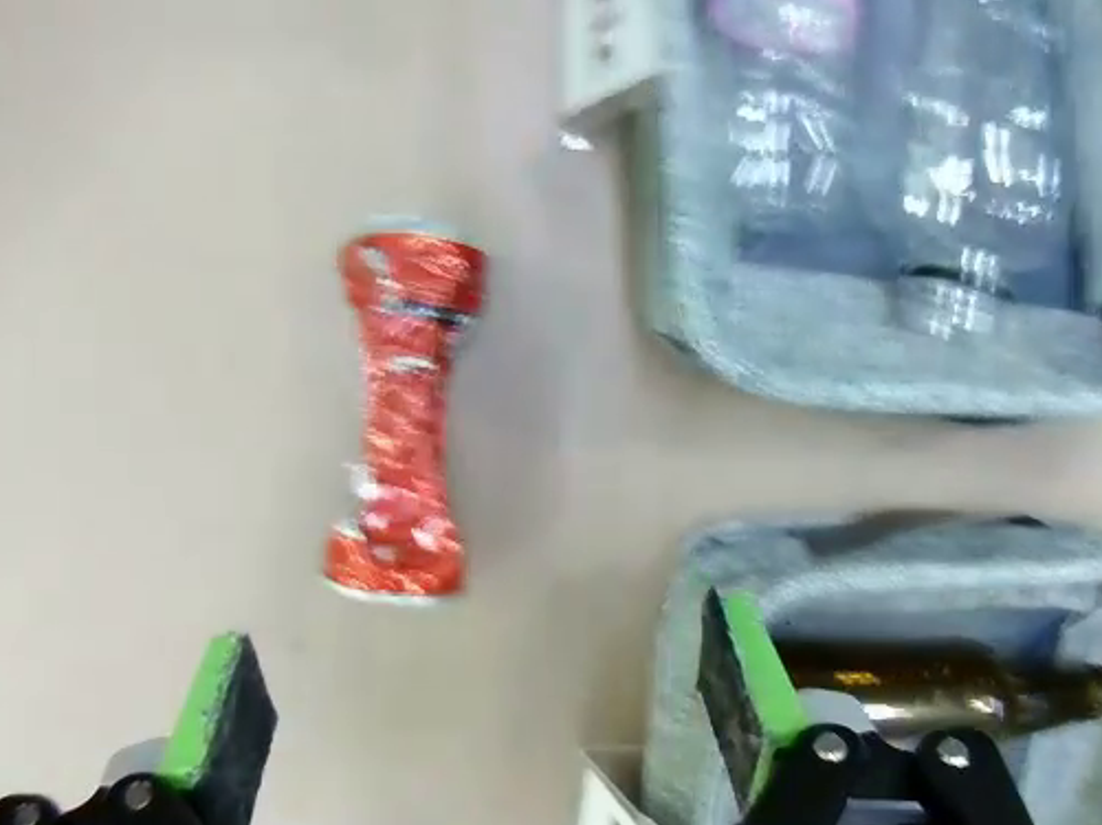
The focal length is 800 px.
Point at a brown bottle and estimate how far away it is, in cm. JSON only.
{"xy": [918, 687], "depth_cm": 24.6}
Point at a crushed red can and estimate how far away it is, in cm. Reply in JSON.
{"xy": [414, 282], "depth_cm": 24.8}
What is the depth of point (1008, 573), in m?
0.20
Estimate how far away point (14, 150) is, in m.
0.30
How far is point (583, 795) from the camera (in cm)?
30.3
